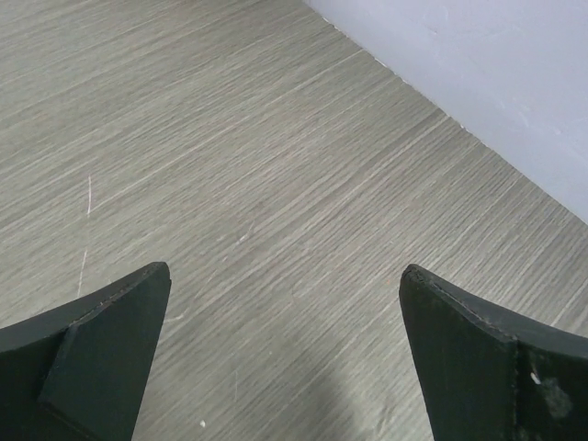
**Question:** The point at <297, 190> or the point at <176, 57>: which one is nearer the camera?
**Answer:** point at <297, 190>

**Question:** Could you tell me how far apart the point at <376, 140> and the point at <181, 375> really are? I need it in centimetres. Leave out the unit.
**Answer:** 19.4

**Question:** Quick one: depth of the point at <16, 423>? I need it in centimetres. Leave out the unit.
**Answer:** 6.7

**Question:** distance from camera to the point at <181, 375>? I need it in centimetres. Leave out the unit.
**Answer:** 19.3

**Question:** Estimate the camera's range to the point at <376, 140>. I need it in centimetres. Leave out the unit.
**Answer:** 27.9

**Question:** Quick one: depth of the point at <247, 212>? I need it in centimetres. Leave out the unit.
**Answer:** 24.0

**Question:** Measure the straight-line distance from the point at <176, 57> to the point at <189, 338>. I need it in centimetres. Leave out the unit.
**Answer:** 21.1

